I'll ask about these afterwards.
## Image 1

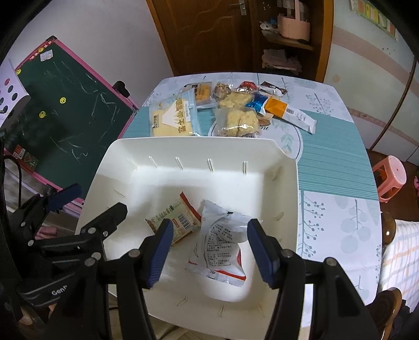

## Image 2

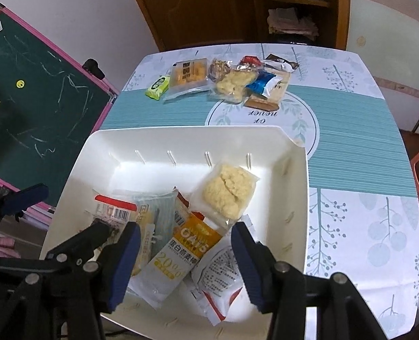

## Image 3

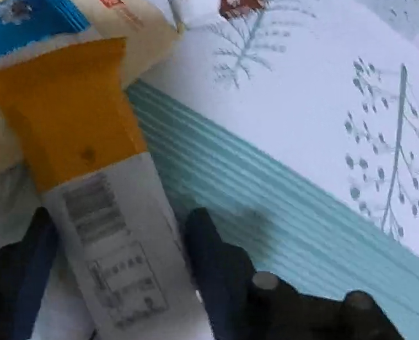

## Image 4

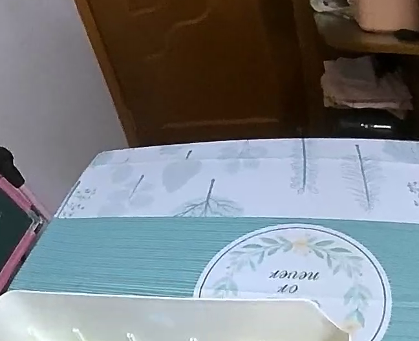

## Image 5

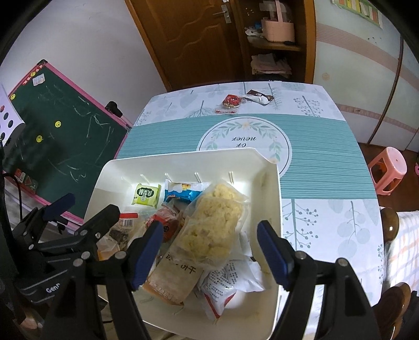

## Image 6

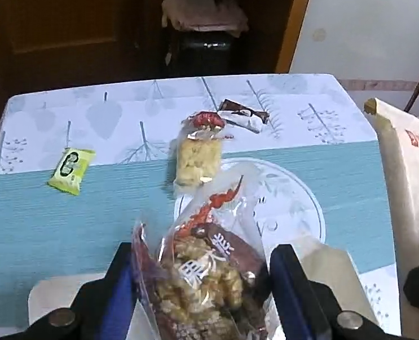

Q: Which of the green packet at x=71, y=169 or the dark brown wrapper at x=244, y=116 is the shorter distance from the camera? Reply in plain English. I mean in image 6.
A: Measured from the camera, the closer of the green packet at x=71, y=169 and the dark brown wrapper at x=244, y=116 is the green packet.
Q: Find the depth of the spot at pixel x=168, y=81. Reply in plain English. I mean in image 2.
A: From the lens, the spot at pixel x=168, y=81 is about 43.6 centimetres away.
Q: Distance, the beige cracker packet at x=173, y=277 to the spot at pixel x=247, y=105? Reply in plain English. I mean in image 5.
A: Taking depth into account, the beige cracker packet at x=173, y=277 and the spot at pixel x=247, y=105 are 41.1 centimetres apart.
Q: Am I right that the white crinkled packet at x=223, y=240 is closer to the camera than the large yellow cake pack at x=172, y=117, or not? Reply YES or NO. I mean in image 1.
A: YES
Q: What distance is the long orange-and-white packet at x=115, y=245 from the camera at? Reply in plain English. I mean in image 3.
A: The photo places the long orange-and-white packet at x=115, y=245 at a depth of 10.1 centimetres.
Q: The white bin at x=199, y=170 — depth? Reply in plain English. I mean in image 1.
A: The distance from the camera to the white bin at x=199, y=170 is 28.8 centimetres.
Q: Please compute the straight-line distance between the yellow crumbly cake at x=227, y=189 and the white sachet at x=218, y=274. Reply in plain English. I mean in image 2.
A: The 3D distance between the yellow crumbly cake at x=227, y=189 and the white sachet at x=218, y=274 comes to 10.8 centimetres.
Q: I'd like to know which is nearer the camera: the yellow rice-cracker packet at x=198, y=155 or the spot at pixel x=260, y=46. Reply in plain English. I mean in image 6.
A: Comparing how far the yellow rice-cracker packet at x=198, y=155 and the spot at pixel x=260, y=46 are from the camera, the nearer is the yellow rice-cracker packet at x=198, y=155.
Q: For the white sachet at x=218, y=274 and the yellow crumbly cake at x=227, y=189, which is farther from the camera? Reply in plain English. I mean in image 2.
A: In terms of distance to the camera, between the white sachet at x=218, y=274 and the yellow crumbly cake at x=227, y=189 the larger belongs to the yellow crumbly cake.
